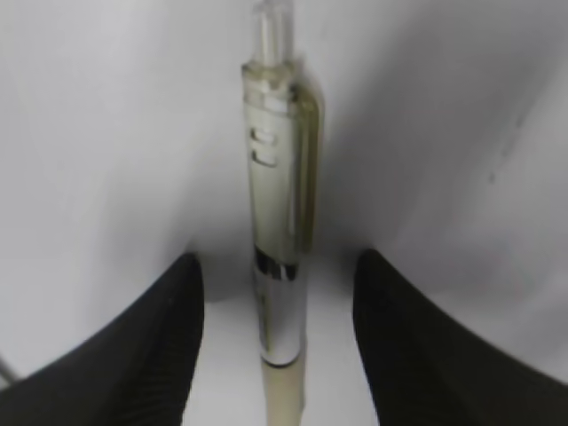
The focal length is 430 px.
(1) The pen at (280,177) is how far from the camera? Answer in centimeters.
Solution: 9.8 centimeters
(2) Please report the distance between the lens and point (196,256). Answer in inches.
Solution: 4.6 inches
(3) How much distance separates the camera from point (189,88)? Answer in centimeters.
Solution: 9.3 centimeters
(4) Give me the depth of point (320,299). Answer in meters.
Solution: 0.124 meters
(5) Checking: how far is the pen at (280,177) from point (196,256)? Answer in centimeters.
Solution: 3.5 centimeters
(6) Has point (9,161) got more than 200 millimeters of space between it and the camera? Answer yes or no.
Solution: No
